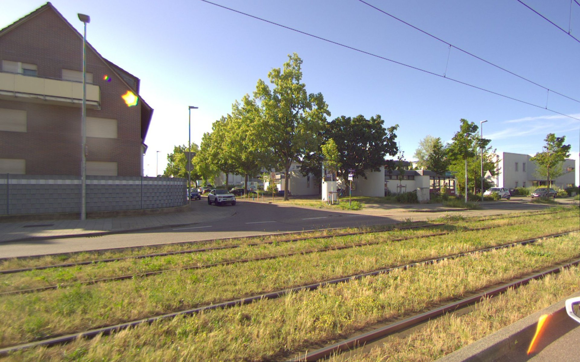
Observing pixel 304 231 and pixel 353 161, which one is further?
pixel 353 161

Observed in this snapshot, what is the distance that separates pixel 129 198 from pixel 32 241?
6172 mm

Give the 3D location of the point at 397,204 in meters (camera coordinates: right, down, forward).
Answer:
(8.44, 1.66, 23.69)

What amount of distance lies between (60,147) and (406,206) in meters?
23.5

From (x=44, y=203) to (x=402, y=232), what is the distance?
14.7 m

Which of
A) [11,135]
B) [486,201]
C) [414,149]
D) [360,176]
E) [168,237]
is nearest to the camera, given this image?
[168,237]

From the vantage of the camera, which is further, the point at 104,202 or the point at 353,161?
the point at 353,161

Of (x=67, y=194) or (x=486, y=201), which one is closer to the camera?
(x=67, y=194)

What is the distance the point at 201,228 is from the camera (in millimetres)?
11263

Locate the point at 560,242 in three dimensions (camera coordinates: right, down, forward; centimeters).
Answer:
(681, 144, 755)

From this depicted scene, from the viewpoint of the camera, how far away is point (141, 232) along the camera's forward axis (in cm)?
1031

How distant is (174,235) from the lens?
966 cm

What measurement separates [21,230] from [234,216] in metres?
8.52

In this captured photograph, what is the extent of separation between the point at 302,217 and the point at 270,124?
1529 centimetres

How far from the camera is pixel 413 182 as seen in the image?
44.3m

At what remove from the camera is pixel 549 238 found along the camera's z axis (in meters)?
7.88

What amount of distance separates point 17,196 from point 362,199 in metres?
24.3

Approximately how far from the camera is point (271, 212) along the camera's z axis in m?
18.5

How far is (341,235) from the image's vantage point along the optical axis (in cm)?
879

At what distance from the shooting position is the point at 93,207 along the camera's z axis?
13.9 meters

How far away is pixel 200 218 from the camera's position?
581 inches

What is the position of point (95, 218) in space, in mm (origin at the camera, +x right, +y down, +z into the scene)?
(-8923, 1542, 13449)

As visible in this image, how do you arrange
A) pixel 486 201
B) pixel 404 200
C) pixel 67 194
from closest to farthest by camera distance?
pixel 67 194
pixel 404 200
pixel 486 201
